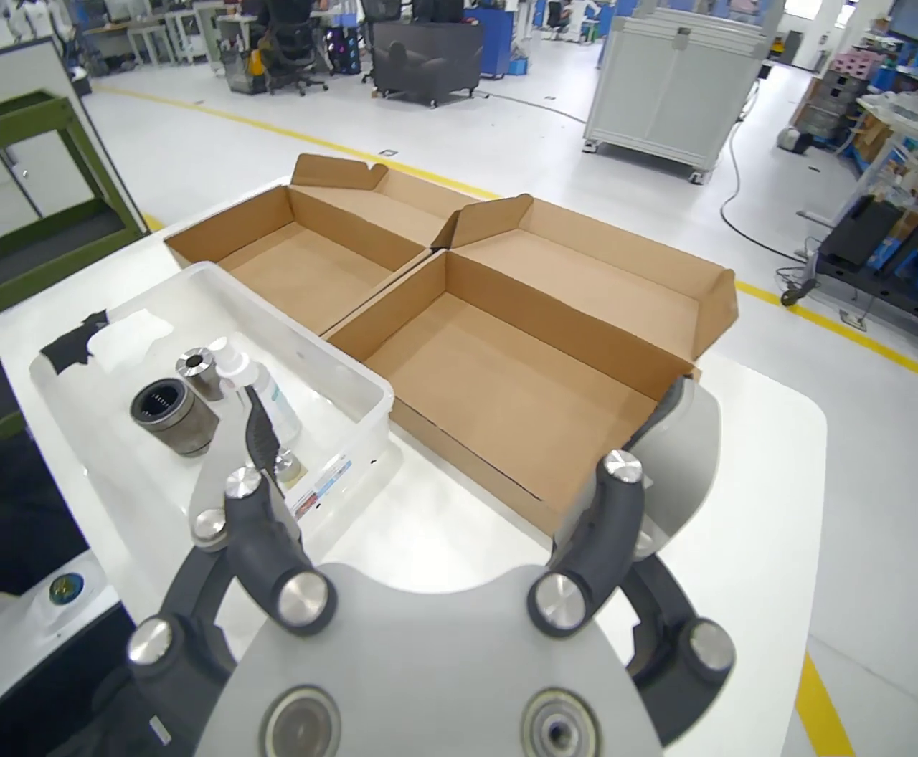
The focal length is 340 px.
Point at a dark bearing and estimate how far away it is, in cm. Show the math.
Location: (174, 418)
Endpoints: (159, 439), (194, 392)
Apparent size = sqrt((194 - 159)**2 + (439 - 392)**2) = 59 px
True size ~ 5.0 cm
Distance from the camera = focal length * true size / apparent size = 340 * 5.0 / 59 = 28.8 cm
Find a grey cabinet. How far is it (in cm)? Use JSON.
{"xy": [675, 78], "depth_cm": 188.0}
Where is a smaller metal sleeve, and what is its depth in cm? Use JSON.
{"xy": [197, 368], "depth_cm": 34.9}
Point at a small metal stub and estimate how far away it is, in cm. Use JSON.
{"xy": [290, 463], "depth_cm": 30.7}
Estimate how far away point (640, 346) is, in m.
0.362
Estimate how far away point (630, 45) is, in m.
1.898
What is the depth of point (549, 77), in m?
4.041
